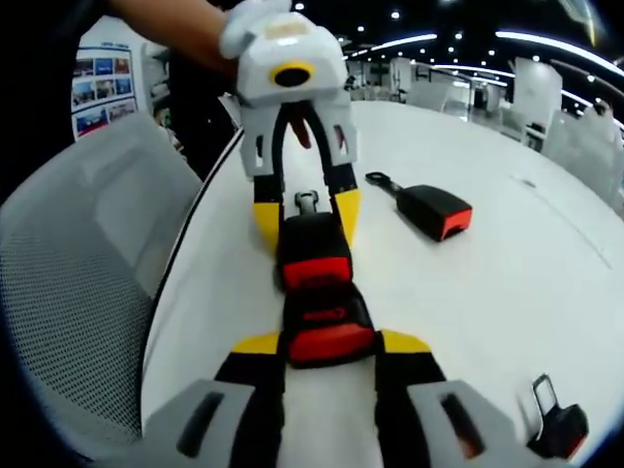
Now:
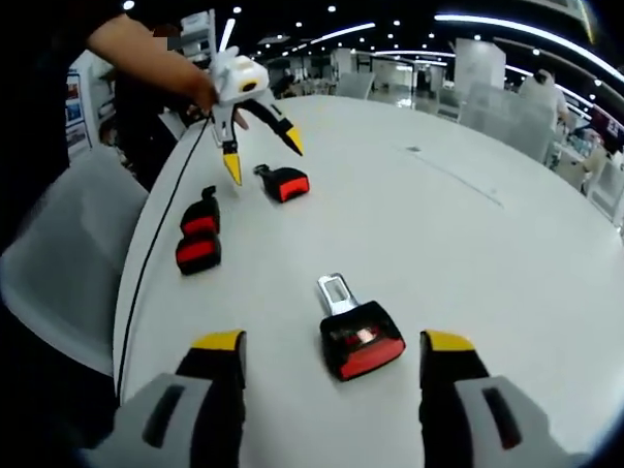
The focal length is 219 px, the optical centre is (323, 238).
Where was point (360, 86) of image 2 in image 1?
[432, 96]
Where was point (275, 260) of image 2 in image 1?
[463, 346]
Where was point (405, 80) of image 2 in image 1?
[462, 96]
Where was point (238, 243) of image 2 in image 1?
[393, 306]
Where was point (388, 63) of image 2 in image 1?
[446, 78]
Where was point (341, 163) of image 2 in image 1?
[475, 189]
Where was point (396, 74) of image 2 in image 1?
[453, 90]
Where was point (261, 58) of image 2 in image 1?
hidden
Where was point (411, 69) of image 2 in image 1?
[468, 86]
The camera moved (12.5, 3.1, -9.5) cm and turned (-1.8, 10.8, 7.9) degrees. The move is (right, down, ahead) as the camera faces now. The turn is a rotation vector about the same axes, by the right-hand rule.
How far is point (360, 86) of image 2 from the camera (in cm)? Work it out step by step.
Same point in image 1: (432, 96)
Lens distortion: too large to triangulate
Estimated depth ≈ 129.5 cm
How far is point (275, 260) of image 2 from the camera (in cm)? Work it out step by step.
Same point in image 1: (463, 346)
Lens distortion: too large to triangulate
Estimated depth ≈ 21.8 cm
